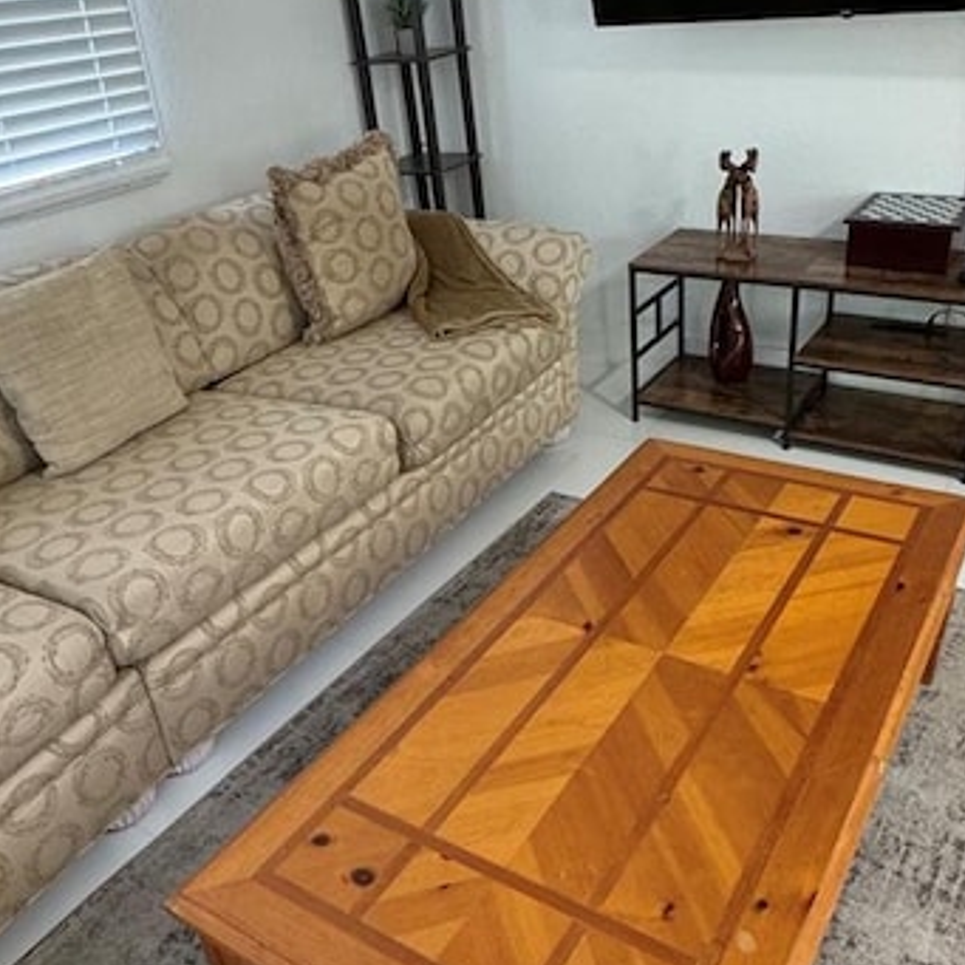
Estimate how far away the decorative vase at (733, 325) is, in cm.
309.8
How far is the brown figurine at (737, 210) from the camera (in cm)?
292.2
